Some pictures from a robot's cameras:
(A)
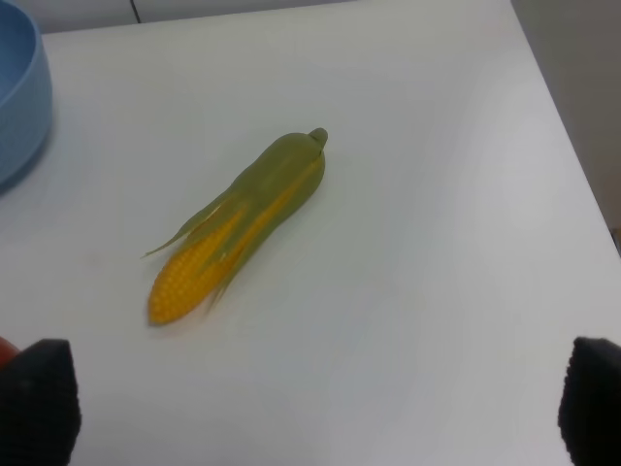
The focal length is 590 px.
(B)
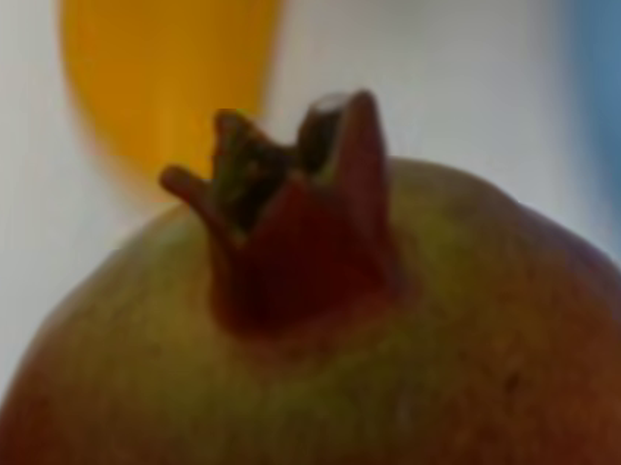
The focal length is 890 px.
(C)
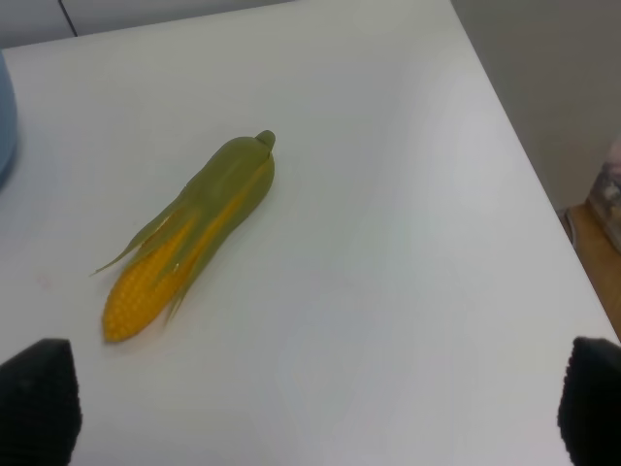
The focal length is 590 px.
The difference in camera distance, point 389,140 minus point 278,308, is 93 millimeters.
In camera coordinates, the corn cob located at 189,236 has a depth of 406 millimeters.
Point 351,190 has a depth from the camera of 471 millimeters.
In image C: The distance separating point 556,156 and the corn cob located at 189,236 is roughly 919 millimeters.
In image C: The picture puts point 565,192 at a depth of 1249 millimeters.
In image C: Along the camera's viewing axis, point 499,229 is 437 millimeters out.
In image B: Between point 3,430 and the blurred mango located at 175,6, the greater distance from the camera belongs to the blurred mango located at 175,6.
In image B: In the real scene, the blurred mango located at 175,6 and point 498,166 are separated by 104 millimeters, point to point.
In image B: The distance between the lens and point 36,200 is 289 millimeters.
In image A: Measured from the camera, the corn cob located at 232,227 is 410 millimeters away.
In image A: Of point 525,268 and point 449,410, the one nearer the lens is point 449,410.
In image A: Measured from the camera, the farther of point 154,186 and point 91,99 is point 91,99.
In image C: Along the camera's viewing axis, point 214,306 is 414 millimeters out.
